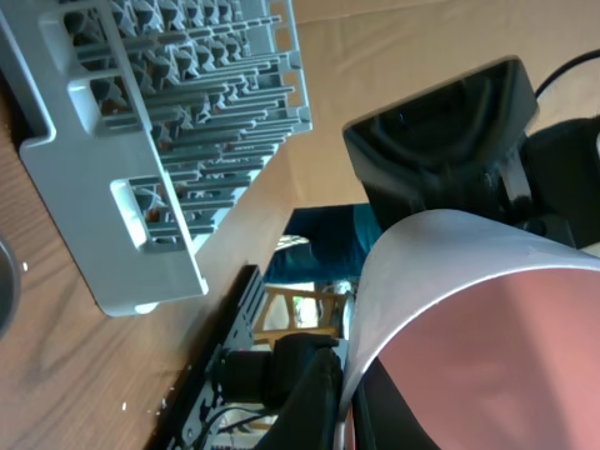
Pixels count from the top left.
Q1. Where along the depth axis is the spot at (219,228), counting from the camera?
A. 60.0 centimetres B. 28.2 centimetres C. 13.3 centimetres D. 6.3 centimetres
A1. A

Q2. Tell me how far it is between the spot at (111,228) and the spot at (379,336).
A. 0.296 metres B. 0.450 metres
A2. A

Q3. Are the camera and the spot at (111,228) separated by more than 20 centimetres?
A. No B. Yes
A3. B

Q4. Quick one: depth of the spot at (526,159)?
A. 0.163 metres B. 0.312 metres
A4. A

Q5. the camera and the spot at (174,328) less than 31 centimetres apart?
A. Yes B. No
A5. B

